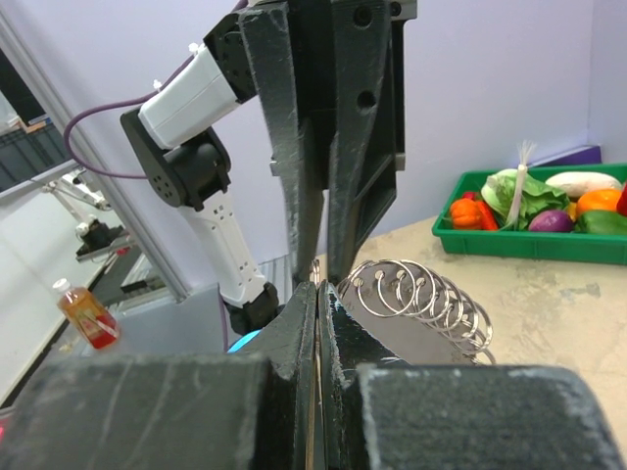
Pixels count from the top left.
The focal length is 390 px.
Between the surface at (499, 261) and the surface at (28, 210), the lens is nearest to the surface at (499, 261).
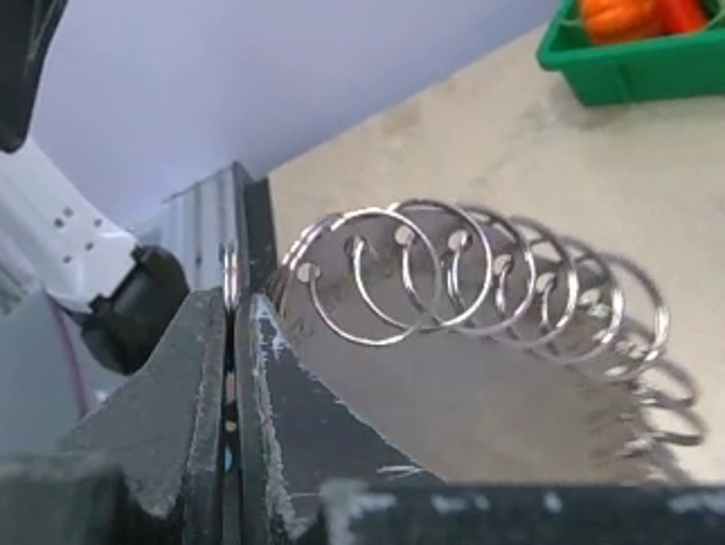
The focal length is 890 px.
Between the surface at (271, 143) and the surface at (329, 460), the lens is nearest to the surface at (329, 460).
